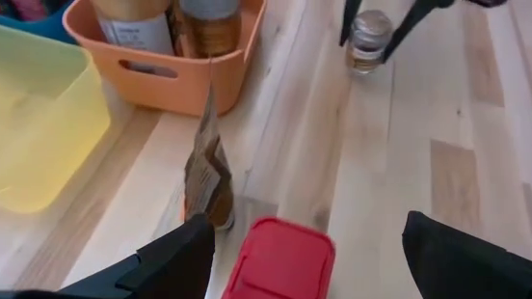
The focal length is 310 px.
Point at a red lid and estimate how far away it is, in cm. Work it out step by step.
Location: (273, 298)
Endpoints: (231, 276), (324, 298)
Span in the image = sqrt((324 - 231)^2 + (298 - 276)^2) = 96 px
Actual span: about 4.7 cm
Distance from the camera = focal length * actual span / span in the image = 310 * 4.7 / 96 = 15.2 cm
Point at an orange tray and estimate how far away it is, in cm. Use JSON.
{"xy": [176, 94], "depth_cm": 27.0}
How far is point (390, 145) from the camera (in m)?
0.31
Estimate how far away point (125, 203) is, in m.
0.25
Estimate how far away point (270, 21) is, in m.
0.40
